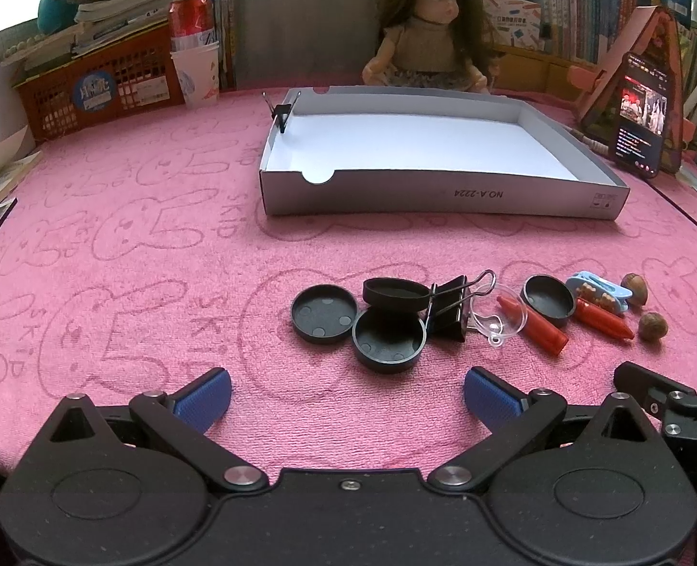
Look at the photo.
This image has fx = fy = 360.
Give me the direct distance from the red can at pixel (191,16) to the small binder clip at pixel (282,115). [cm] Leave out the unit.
27.1

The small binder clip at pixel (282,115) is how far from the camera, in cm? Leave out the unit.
31.3

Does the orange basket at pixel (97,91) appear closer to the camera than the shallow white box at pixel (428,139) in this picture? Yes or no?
No.

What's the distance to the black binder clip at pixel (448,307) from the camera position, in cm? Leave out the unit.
17.1

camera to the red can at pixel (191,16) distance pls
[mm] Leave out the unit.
364

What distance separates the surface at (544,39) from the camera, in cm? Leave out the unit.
46.7

